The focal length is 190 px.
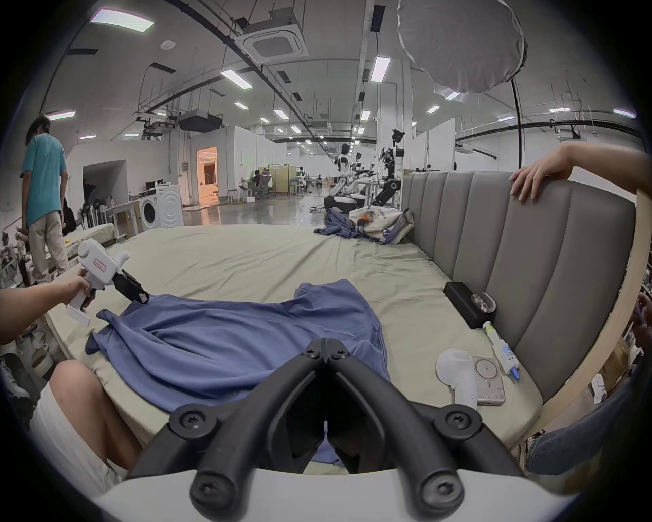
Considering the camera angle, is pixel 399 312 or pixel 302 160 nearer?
pixel 399 312

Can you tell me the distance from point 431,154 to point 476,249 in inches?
119.99

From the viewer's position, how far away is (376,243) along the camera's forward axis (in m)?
0.869

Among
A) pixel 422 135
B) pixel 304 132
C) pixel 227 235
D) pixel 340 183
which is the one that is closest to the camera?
pixel 227 235

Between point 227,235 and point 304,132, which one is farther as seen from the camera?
point 304,132

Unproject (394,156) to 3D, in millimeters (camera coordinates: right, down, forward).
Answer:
(881, -1344, 2157)

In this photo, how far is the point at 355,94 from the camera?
5399mm

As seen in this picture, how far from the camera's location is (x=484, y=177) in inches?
14.72

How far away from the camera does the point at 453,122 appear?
170.8 centimetres

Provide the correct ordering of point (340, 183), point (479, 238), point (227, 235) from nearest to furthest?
1. point (479, 238)
2. point (227, 235)
3. point (340, 183)

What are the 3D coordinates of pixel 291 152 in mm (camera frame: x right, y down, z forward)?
(-1383, -4364, 6922)

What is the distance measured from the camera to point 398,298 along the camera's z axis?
46.1 cm

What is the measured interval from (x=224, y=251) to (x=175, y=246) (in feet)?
1.117

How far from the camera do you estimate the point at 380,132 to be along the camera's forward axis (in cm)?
497.1

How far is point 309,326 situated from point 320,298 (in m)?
0.088

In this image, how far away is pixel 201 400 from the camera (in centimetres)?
19.2

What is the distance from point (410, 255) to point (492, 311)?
16.41 inches

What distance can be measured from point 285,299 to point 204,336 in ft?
0.674

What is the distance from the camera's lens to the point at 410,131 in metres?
4.698

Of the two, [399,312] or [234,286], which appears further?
[234,286]

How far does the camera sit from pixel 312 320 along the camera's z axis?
38.3 centimetres

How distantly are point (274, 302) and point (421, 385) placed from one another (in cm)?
34.9

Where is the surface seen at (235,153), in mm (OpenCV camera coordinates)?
(-3372, -3994, 5964)
